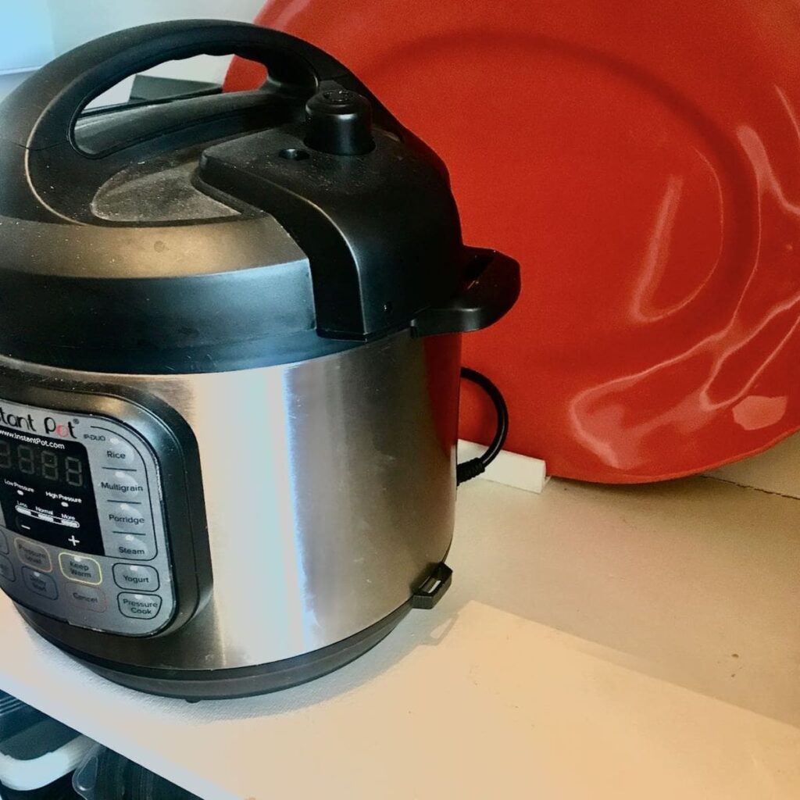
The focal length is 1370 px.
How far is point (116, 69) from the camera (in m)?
0.693
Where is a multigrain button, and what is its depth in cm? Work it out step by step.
Pixel: (121, 485)
Edges: (94, 481), (145, 489)
Size in the image = sqrt((145 - 94)^2 + (489 - 481)^2) = 52 px
Actual size ≈ 2.5 cm
Distance = focal length * actual size / size in the image = 1370 * 2.5 / 52 = 65.9 cm
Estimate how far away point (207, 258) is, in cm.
62.4
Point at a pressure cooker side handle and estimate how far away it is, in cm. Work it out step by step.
Pixel: (475, 297)
Edges: (415, 335), (517, 262)
Size in the image = sqrt((517 - 415)^2 + (335 - 262)^2) = 125 px
Actual size ≈ 6.3 cm
Distance = focal length * actual size / size in the image = 1370 * 6.3 / 125 = 69.0 cm
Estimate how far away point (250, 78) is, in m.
0.985
